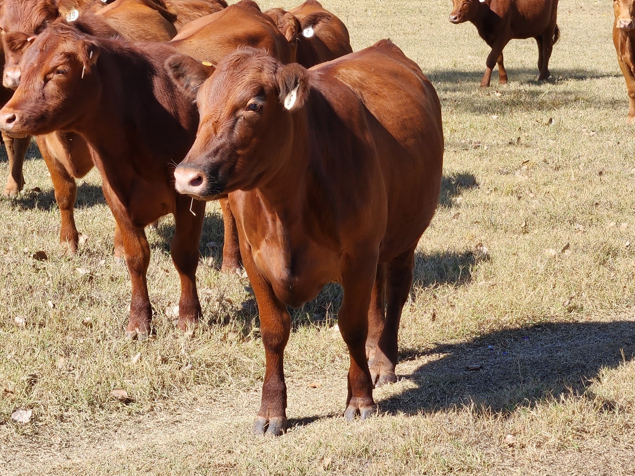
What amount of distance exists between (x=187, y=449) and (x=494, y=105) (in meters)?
20.0

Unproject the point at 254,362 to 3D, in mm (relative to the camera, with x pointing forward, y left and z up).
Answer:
(11079, 419, -830)

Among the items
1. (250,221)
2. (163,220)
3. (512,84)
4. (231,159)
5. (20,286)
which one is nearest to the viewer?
(231,159)

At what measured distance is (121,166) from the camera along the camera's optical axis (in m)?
11.2

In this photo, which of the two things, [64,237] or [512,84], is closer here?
[64,237]

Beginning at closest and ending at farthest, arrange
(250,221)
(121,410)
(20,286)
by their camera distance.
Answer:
1. (250,221)
2. (121,410)
3. (20,286)

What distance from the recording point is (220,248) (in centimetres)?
1598

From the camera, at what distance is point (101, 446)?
9186 millimetres

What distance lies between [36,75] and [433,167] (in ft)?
8.36

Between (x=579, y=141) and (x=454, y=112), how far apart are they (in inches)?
186

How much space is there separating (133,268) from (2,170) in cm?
942

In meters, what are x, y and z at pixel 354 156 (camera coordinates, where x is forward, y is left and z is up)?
(8.41, -0.19, 0.41)

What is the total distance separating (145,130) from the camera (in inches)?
441

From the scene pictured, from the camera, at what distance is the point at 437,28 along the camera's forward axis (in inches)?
1935

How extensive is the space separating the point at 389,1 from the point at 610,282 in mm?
48205

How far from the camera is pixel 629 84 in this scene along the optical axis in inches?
986

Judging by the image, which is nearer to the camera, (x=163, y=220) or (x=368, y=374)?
(x=368, y=374)

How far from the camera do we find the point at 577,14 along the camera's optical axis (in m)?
54.3

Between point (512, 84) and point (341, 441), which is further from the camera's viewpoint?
point (512, 84)

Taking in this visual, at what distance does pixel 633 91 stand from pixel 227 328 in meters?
14.3

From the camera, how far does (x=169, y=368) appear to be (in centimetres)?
1077

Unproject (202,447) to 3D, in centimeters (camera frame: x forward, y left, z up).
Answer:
(881, 61, -111)

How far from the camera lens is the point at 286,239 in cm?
814
